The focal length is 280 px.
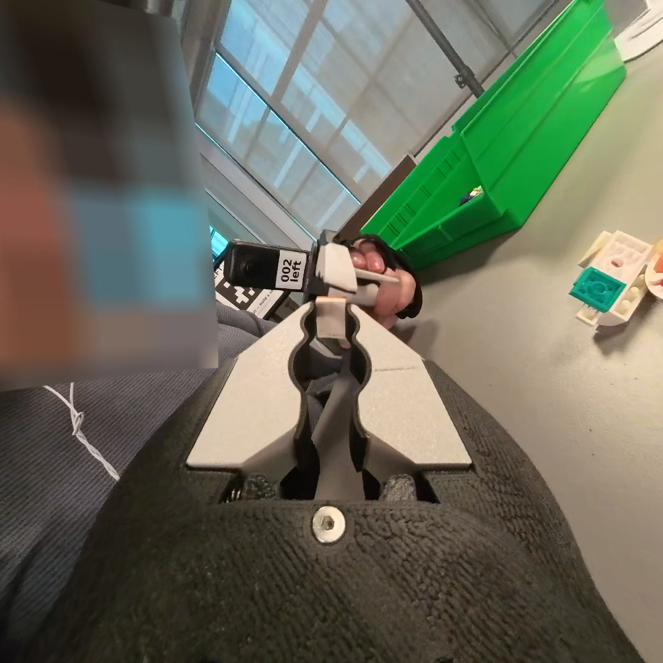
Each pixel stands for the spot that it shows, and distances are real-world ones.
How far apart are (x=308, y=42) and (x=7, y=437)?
3300mm

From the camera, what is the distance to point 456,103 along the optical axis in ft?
7.35

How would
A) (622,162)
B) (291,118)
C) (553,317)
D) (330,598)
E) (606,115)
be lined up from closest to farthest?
(330,598) → (553,317) → (622,162) → (606,115) → (291,118)

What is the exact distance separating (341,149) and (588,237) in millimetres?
3108

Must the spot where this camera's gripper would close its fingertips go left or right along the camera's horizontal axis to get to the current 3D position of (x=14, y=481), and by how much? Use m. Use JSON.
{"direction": "left", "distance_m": 0.209}

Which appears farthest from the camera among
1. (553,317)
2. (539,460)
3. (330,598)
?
(553,317)

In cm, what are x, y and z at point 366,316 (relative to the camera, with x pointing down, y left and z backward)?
(-0.6, -1.5, -12.0)

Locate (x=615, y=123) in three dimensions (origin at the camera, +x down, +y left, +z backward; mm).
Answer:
(-197, -269, -264)

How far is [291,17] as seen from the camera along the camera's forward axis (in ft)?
7.47

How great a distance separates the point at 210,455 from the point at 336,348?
11.3cm

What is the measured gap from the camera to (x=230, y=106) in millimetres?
2872

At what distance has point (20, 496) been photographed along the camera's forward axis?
0.591ft

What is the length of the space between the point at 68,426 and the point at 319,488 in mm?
197

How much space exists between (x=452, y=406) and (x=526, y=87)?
0.34 metres

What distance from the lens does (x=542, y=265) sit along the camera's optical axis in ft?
0.66

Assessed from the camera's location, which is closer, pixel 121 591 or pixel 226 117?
pixel 121 591

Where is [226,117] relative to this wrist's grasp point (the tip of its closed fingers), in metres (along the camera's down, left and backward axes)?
(-2.256, 1.119, -2.798)

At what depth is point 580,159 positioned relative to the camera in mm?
267

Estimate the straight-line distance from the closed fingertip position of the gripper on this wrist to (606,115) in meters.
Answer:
0.38

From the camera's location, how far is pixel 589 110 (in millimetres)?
294

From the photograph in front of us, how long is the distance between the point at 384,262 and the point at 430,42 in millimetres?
2891

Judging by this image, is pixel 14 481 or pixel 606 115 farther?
pixel 606 115

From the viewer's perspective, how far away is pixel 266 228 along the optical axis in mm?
3371

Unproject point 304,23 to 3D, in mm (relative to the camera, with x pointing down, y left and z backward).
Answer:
(-2513, 221, -2271)

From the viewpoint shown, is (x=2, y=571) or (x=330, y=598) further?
(x=2, y=571)

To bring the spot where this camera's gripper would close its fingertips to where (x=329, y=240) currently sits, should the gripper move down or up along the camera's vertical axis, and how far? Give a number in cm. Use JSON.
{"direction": "up", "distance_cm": 5.4}

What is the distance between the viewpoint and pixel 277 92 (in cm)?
264.4
